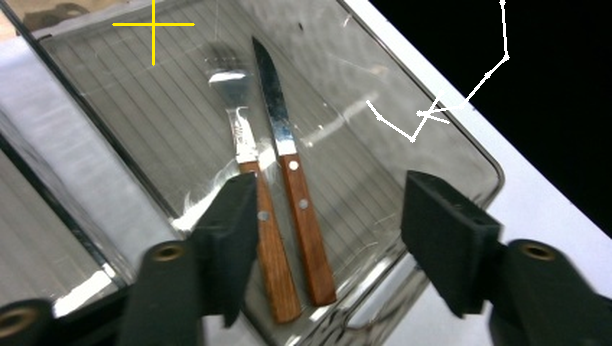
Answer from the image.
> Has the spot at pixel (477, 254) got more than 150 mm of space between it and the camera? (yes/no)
No.
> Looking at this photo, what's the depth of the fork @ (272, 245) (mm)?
About 196 mm.
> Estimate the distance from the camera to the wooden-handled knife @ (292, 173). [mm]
About 215 mm.
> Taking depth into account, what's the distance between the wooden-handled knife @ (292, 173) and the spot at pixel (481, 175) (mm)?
About 117 mm.
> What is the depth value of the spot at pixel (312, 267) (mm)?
About 196 mm.
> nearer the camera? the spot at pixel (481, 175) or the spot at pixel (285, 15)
The spot at pixel (481, 175).
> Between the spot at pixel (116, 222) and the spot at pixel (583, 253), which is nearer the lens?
The spot at pixel (116, 222).
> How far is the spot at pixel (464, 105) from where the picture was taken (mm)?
About 302 mm.
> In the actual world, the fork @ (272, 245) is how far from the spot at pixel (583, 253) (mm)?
About 278 mm.
